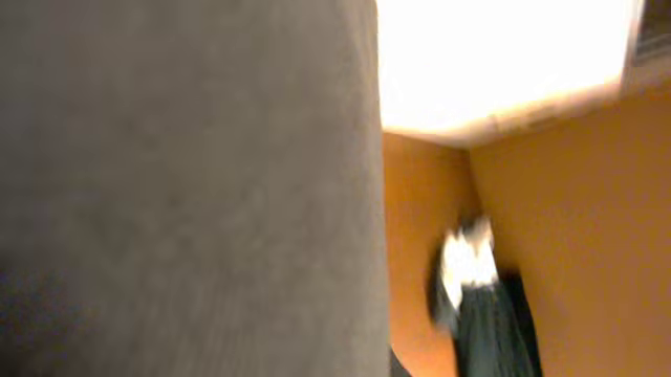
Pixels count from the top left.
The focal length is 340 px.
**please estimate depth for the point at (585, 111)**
~85.6cm

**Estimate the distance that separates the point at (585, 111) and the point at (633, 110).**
~9.4cm

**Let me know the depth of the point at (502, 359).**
~73.0cm

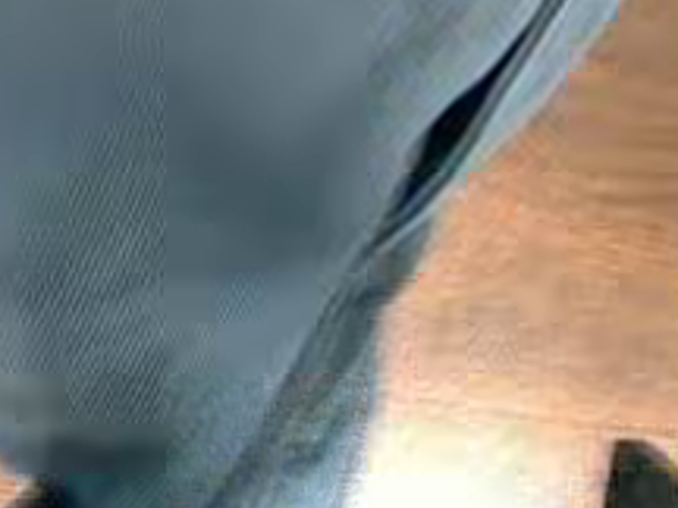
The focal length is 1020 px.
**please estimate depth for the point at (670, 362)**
~29.4cm

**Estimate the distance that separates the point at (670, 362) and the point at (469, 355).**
~6.6cm

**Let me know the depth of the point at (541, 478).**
~28.4cm

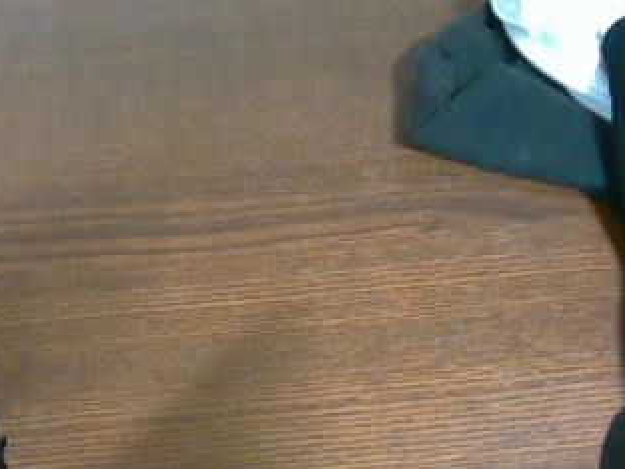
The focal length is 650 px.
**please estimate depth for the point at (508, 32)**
~33.4cm

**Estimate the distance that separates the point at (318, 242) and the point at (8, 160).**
~15.7cm

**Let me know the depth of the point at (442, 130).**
~29.5cm

